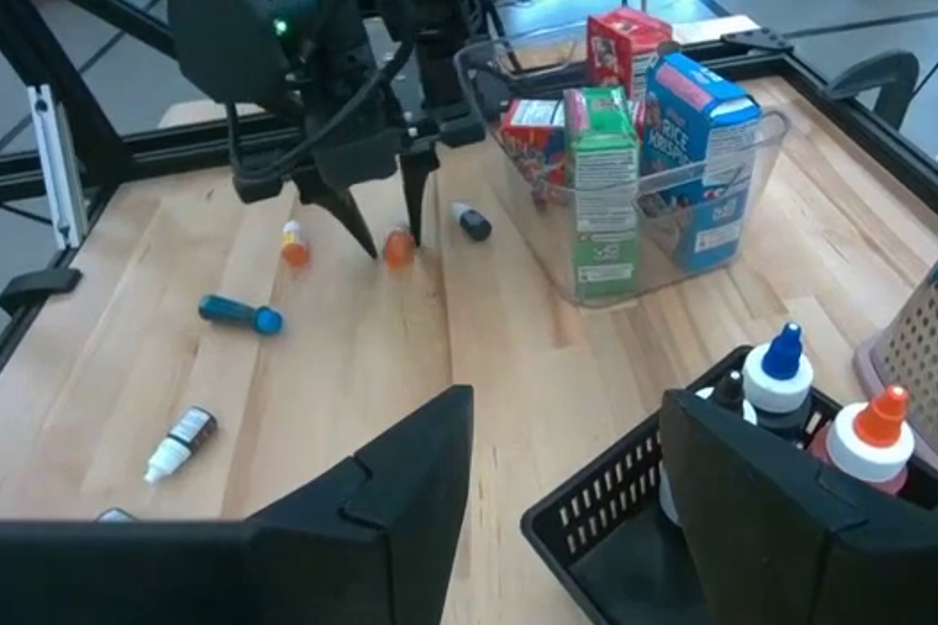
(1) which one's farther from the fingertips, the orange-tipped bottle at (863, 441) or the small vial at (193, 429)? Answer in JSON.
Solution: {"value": "small vial"}
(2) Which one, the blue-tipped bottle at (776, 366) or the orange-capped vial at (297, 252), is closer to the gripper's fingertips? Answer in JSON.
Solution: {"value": "blue-tipped bottle"}
